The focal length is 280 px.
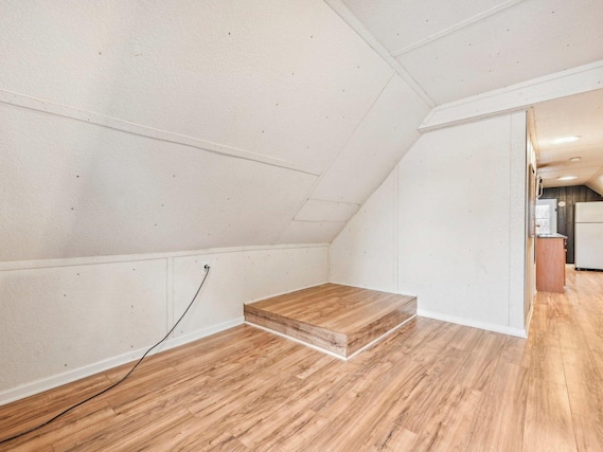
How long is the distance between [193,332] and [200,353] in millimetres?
302

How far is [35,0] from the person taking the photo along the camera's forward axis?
999 millimetres

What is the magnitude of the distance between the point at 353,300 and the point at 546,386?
5.52ft

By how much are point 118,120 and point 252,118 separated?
75cm

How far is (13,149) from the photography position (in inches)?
50.8

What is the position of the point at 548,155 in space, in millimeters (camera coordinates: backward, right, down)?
(-3944, 3467, -997)

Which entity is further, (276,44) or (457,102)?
(457,102)

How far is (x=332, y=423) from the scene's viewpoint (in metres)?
1.46

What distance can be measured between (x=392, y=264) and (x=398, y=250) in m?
0.19

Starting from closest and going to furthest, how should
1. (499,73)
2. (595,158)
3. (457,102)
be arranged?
(499,73) < (457,102) < (595,158)

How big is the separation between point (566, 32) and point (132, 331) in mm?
3653

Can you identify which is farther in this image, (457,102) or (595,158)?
(595,158)

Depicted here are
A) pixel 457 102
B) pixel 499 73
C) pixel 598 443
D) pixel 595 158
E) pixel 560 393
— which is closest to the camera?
pixel 598 443

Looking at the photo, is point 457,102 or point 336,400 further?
point 457,102

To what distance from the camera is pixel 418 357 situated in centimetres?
219

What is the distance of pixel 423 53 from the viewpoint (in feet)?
6.63

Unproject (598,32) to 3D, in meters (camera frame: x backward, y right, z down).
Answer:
(-1.80, 1.90, -1.24)

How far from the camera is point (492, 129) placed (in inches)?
107

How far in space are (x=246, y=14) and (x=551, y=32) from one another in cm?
194

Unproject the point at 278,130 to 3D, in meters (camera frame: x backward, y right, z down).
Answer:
(-2.02, -0.17, -0.68)

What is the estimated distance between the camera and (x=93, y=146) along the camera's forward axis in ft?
4.80

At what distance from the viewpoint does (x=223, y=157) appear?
1.96 meters

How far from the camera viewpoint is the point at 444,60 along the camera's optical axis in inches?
83.1
